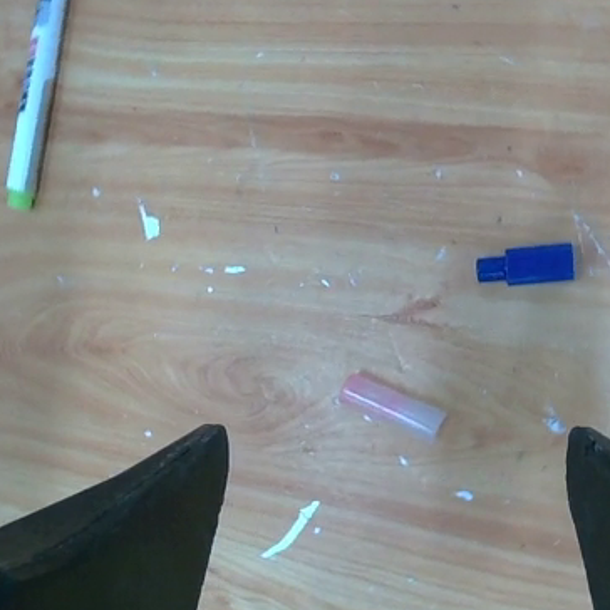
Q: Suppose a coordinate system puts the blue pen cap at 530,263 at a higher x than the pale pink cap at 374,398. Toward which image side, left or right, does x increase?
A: Right
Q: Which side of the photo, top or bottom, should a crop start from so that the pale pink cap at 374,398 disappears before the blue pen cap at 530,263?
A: Bottom
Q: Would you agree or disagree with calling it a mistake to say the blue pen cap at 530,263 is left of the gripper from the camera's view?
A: Agree
